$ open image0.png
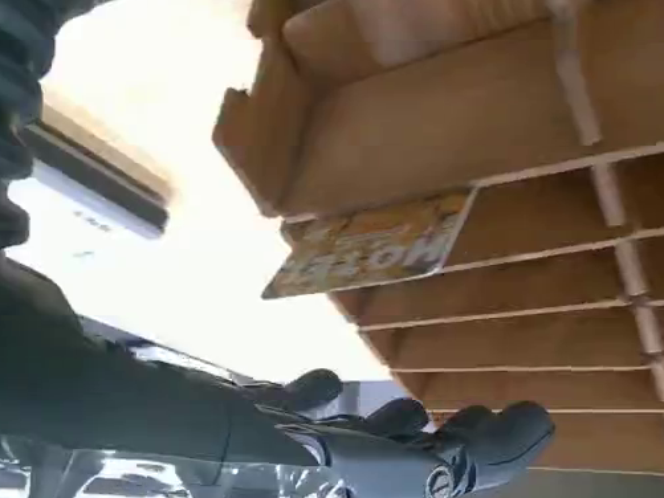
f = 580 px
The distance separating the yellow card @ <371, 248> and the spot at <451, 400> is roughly 4.1 inches.
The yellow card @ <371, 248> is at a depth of 5.7 inches.
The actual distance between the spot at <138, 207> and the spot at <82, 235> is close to 1.5 inches.
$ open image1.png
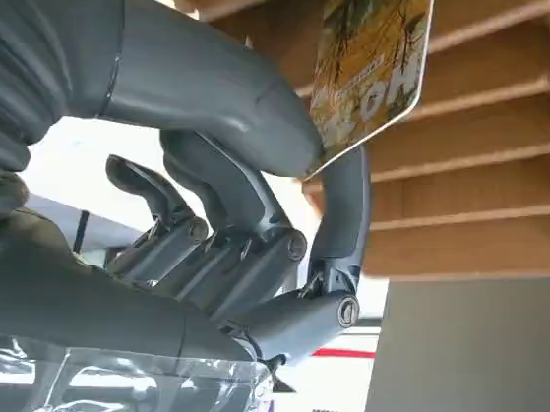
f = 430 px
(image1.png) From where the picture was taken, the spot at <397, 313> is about 12.3 inches away.
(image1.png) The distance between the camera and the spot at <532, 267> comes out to 6.6 inches.
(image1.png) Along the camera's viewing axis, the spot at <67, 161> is 17.2 inches out.
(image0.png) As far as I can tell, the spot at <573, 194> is 6.0 inches from the camera.
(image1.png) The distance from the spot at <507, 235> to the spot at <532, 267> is 0.7 inches.
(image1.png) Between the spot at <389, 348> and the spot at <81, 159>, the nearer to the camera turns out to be the spot at <389, 348>.
